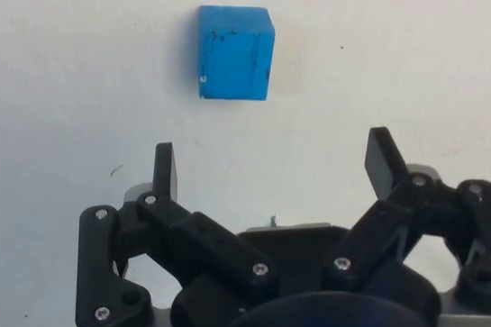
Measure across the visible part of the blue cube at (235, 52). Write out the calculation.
Physical size ≈ 5.1 cm
Opposite edges: (197, 51), (272, 54)
Apparent size = √((272 - 197)² + (54 - 51)²) = 75 px
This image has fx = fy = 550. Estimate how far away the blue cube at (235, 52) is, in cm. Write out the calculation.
Distance from the camera = focal length · physical size / apparent size = 550 · 5.1 / 75 = 37.4 cm
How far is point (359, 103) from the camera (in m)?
0.451
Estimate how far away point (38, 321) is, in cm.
60.5
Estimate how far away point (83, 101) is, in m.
0.445
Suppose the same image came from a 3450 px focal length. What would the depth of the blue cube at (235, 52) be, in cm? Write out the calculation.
Distance from the camera = focal length · physical size / apparent size = 3450 · 5.1 / 75 = 234.6 cm
